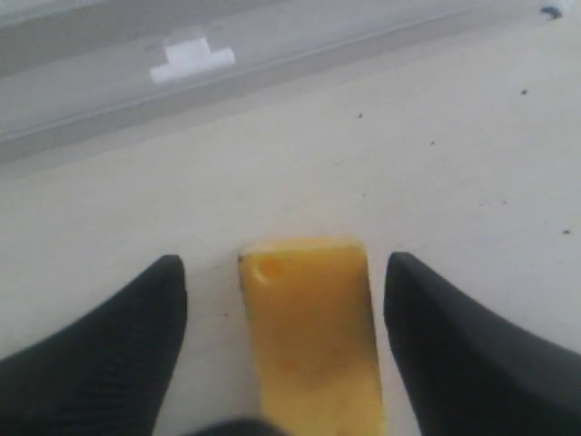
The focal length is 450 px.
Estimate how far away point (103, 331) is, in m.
0.08
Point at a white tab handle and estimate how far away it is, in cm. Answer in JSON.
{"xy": [192, 62], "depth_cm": 16.1}
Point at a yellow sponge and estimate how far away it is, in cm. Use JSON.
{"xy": [313, 337], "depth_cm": 11.2}
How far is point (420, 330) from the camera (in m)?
0.11
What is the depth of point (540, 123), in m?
0.18
